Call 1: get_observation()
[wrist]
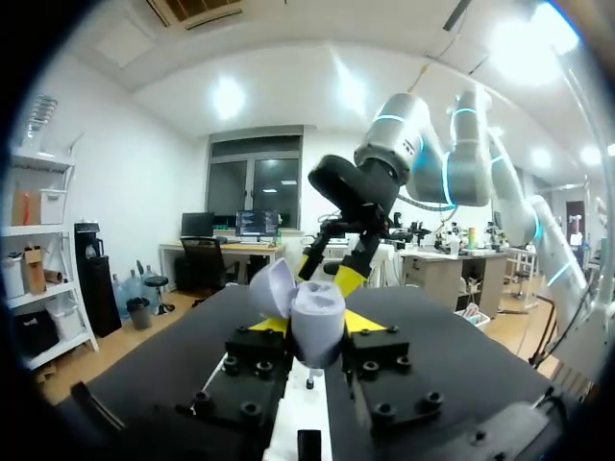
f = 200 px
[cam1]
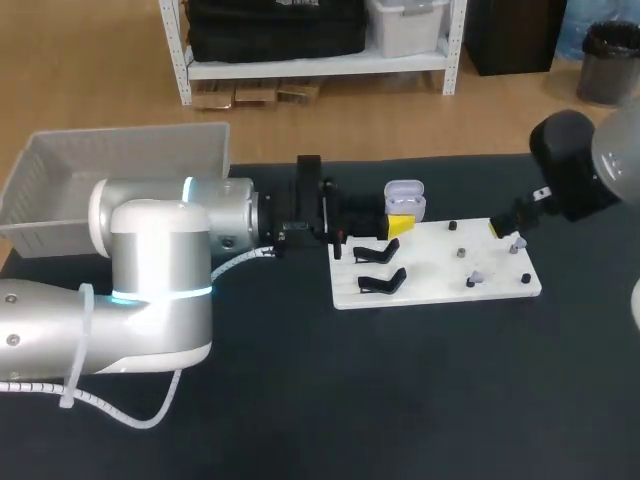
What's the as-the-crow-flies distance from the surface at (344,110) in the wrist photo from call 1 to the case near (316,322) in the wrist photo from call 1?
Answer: 2.86 m
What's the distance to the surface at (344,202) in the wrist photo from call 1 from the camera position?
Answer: 0.25 m
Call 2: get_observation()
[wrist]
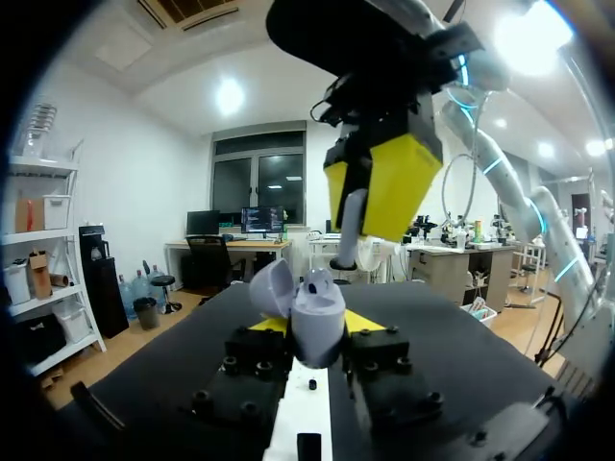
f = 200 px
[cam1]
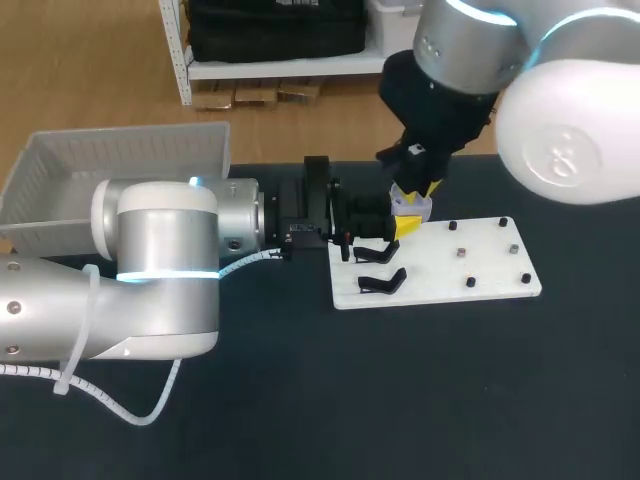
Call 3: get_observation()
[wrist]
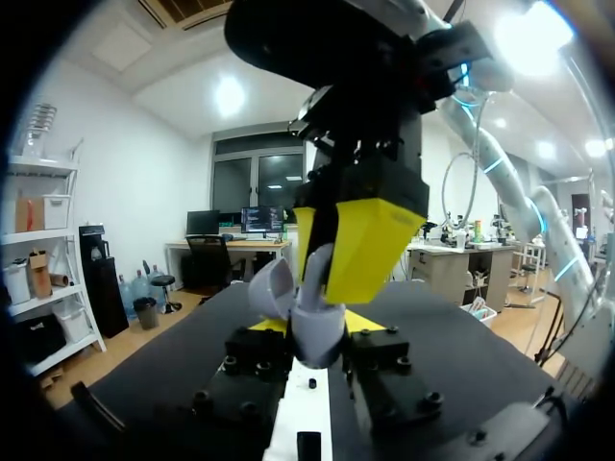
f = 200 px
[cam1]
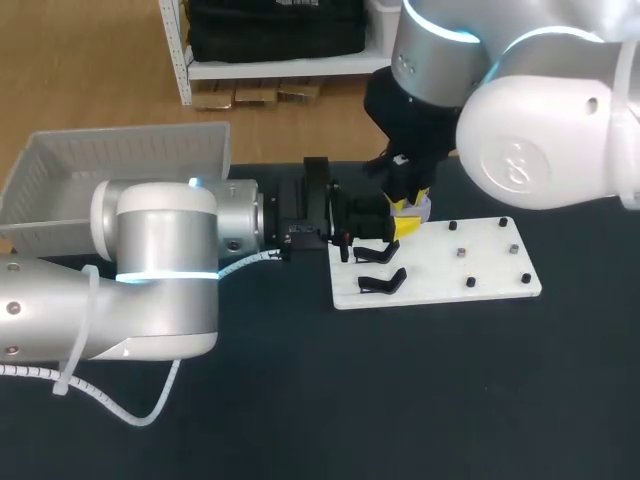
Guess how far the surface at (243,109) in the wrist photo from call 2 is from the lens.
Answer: 2.20 m
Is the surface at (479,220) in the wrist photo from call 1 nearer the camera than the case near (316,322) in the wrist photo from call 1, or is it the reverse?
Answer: the case near (316,322) in the wrist photo from call 1
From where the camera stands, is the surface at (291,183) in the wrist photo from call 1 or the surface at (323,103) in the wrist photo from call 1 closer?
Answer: the surface at (323,103) in the wrist photo from call 1
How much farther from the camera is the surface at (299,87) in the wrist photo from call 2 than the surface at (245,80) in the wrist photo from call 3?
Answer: 0.27 m
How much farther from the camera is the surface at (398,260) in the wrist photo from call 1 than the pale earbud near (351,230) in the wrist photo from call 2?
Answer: 2.17 m
